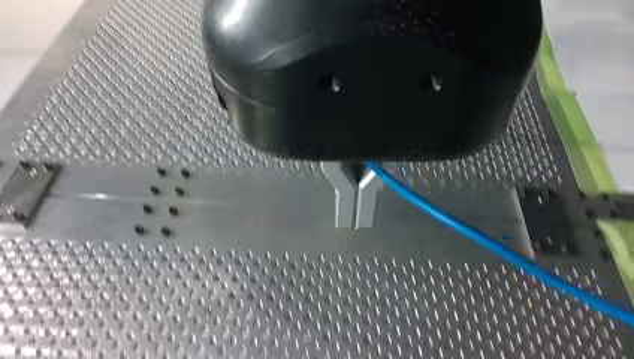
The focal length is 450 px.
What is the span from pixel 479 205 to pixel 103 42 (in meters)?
0.644

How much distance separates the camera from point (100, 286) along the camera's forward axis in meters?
0.476

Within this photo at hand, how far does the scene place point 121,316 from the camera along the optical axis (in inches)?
17.92

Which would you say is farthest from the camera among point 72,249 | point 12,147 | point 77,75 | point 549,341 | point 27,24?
point 27,24

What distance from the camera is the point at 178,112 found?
650 millimetres

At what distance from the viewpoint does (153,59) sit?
2.389 ft

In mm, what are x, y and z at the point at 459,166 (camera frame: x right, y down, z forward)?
(181, -35, 598)

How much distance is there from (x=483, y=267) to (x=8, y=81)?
742 mm

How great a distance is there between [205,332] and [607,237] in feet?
1.522

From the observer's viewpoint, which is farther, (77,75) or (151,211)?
(77,75)

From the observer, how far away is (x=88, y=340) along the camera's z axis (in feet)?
1.440

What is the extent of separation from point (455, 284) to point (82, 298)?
1.278 feet

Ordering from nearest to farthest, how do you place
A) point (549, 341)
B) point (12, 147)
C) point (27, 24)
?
point (549, 341) → point (12, 147) → point (27, 24)

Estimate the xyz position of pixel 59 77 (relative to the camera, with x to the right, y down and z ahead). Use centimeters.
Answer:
(-40.0, -17.7, 69.3)

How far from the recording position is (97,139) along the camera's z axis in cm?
61.1

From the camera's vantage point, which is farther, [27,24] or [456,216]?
[27,24]

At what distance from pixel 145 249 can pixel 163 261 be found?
26 mm

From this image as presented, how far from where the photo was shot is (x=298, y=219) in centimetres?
53.7

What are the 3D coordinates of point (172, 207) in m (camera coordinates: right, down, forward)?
(-0.177, 0.016, 0.541)

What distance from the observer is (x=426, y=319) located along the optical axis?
46.2 centimetres

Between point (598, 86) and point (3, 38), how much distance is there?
99.3 centimetres

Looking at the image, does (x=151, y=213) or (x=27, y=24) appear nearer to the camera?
(x=151, y=213)

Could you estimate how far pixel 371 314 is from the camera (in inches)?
18.26
